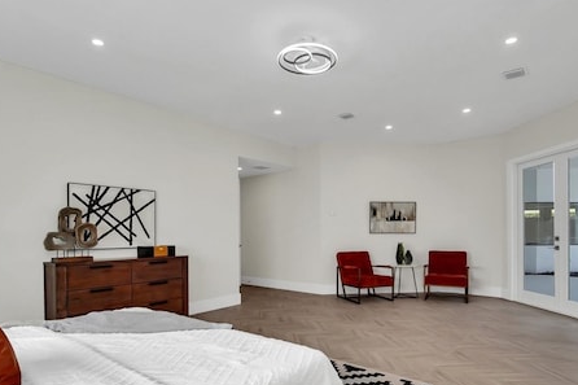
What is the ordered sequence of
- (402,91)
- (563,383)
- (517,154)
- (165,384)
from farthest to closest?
(517,154), (402,91), (563,383), (165,384)

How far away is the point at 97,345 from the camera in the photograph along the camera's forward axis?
1796mm

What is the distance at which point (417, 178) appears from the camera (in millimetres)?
6742

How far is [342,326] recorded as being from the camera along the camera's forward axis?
434 centimetres

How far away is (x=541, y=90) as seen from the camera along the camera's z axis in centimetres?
421

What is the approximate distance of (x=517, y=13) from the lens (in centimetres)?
278

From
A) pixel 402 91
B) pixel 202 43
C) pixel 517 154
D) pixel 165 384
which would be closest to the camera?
pixel 165 384

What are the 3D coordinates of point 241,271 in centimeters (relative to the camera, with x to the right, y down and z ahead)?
(-105, 181, 810)

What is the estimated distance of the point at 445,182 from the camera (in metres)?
6.59

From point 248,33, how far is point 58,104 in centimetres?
235

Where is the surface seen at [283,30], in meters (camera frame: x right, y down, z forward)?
(-0.04, -1.32, 3.10)

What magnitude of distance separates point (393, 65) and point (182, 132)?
301 cm

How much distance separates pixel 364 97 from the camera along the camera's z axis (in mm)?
4569

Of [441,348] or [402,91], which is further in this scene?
[402,91]

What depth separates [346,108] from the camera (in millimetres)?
4966

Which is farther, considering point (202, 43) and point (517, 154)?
point (517, 154)

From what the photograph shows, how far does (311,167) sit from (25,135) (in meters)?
4.33

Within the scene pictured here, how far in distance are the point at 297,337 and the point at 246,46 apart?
2978 mm

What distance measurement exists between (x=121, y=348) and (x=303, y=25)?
262 centimetres

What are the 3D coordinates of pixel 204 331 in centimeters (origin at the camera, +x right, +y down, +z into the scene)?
(-49, 81, 207)

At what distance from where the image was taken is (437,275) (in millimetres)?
5826

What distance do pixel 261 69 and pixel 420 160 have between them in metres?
4.10

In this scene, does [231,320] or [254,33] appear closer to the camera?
[254,33]
